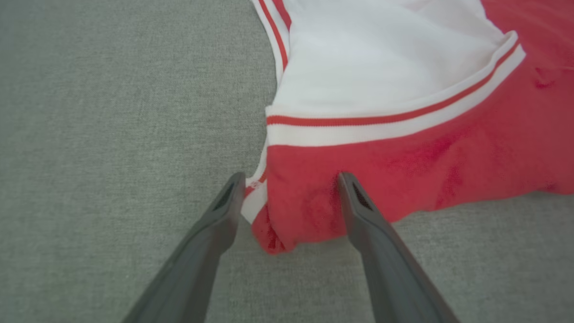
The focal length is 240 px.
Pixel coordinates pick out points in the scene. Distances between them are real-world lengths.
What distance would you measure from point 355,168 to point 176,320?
0.090 metres

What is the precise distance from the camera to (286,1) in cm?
15.5

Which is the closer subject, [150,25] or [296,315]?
[296,315]

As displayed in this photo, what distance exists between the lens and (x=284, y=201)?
105 mm

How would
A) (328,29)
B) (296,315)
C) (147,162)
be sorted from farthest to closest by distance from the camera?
(328,29), (147,162), (296,315)

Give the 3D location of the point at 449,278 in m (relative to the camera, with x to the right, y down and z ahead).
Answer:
(0.071, 0.051, 0.100)

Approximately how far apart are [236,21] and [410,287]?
6.82 inches

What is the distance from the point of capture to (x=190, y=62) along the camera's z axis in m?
0.140

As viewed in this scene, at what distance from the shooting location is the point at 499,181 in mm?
112

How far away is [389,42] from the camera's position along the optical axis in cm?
14.3

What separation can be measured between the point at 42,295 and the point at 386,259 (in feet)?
0.460

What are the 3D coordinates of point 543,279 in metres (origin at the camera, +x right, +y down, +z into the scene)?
(0.119, 0.055, 0.101)

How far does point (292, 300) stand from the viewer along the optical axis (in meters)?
0.097

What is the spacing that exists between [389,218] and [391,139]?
0.040 meters

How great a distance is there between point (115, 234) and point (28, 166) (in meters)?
0.067

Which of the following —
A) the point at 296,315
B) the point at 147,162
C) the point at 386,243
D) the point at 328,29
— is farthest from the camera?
the point at 328,29

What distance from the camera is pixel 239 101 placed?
12.9 cm

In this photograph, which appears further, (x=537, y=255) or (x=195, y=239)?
(x=537, y=255)

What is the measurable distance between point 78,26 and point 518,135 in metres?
0.290

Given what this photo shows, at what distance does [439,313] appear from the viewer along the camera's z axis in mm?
52

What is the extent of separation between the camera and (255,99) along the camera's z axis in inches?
5.10

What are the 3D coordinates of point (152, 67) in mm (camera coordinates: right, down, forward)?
(-82, -57, 139)
